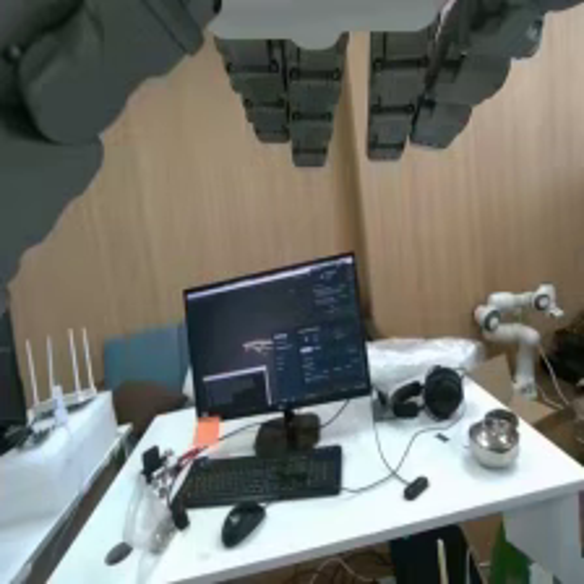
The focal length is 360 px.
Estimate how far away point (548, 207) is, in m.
2.789
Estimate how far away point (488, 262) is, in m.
2.779
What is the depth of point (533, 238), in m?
2.802
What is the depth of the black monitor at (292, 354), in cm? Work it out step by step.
Physical span ≈ 52.1 cm
Endpoints: (194, 367), (362, 346)
Apparent span = √((362 − 194)² + (367 − 346)²) = 169 px
Depth = focal length × physical span / apparent span = 360 × 52.1 / 169 = 111.0 cm
